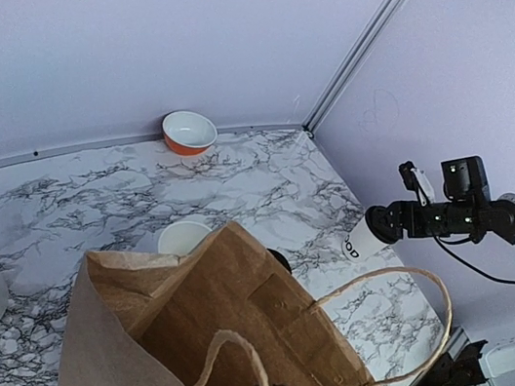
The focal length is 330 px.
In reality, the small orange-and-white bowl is 4.4 inches wide.
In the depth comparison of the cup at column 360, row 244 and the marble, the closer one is the marble.
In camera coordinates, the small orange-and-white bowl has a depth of 27.3 inches.
